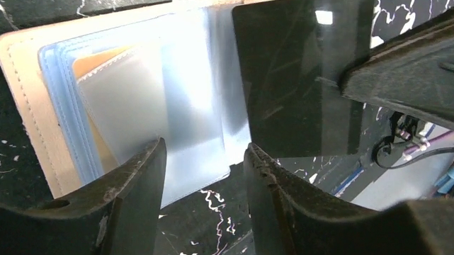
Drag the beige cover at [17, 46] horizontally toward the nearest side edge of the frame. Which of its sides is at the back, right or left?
right

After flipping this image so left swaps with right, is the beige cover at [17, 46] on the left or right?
right

